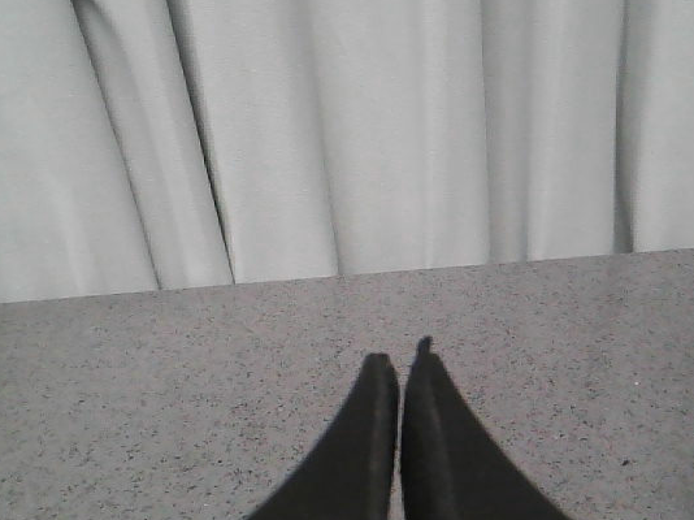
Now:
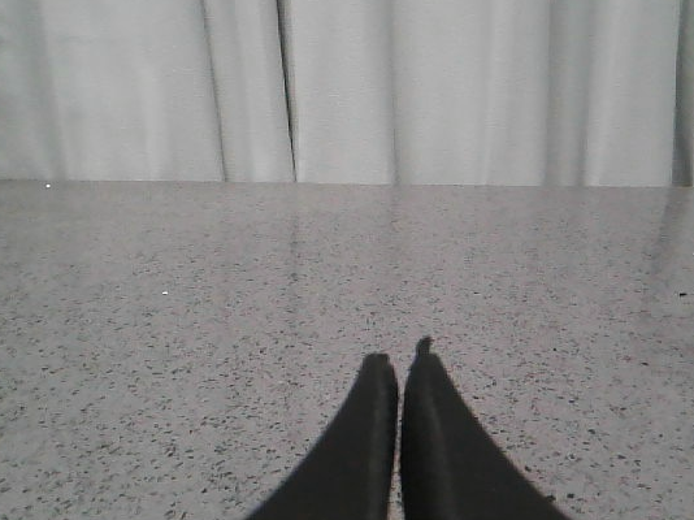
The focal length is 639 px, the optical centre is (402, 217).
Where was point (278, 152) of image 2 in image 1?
[212, 257]
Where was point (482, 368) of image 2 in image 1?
out of view
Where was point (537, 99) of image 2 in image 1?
[477, 186]
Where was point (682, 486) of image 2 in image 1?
out of view
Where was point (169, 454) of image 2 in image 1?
out of view
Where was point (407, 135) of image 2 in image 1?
[347, 220]
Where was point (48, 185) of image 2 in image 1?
out of view
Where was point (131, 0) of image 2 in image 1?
[31, 114]
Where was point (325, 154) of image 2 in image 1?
[262, 253]
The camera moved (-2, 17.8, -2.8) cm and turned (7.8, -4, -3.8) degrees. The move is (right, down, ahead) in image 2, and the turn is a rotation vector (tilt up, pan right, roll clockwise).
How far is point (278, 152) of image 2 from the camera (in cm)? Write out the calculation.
Match in image 1: (212, 257)
Lens distortion: small
With the camera's turn undone = (212, 257) rotated by (-7.8, 4, 3.8) degrees = (252, 333)
Disparity in y = 333 - 152 = 181 px
Pixels from centre = 333 - 217 = 116 px
Depth = (focal length · move down - pixels from centre · move ahead) / disparity = (639 · 17.8 - 116 · (-2.8)) / 181 = (11374.2 - (-324.8)) / 181 = 11699 / 181 = 64.6 cm
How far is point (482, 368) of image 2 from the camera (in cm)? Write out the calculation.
Match in image 1: out of view, so can't triangulate
Depth ≈ 32.8 cm
